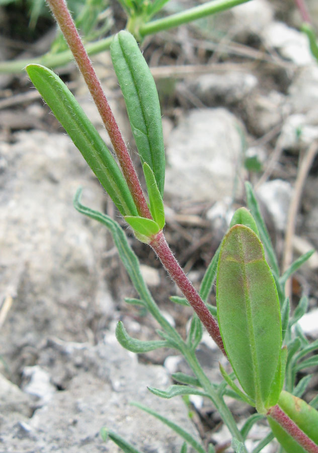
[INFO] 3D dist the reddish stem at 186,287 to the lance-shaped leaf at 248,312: 1.2 cm
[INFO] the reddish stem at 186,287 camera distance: 12.4 cm
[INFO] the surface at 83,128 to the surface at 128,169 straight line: 1.0 cm
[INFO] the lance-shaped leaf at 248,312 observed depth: 11.9 cm
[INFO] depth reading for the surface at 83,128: 12.0 cm
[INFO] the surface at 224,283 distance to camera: 11.8 cm
